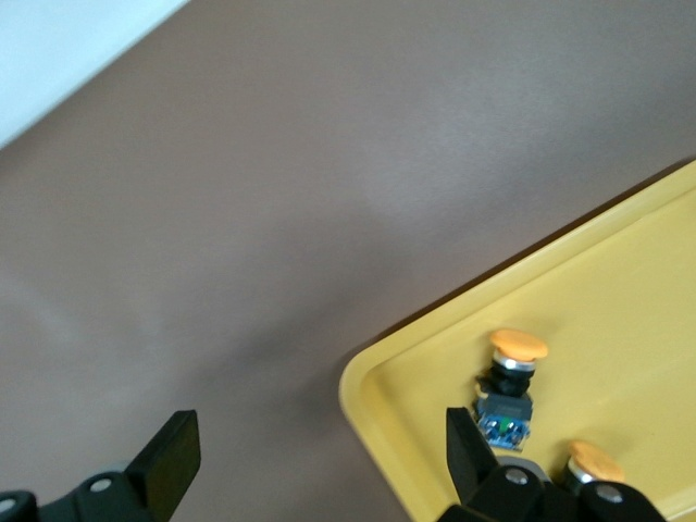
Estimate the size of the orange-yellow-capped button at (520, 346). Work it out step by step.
Real size ≈ 4.0 cm
Opposite edges: (490, 336), (546, 355)
Size in pixels = √((546 - 490)² + (355 - 336)²) = 59 px
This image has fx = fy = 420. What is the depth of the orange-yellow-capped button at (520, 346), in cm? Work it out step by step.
Depth = focal length · real size / size in pixels = 420 · 4.0 / 59 = 28.5 cm
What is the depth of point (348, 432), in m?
0.340
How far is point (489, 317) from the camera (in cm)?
31.7
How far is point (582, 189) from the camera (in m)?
0.298
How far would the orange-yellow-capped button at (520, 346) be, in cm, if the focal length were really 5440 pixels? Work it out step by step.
Depth = focal length · real size / size in pixels = 5440 · 4.0 / 59 = 368.8 cm
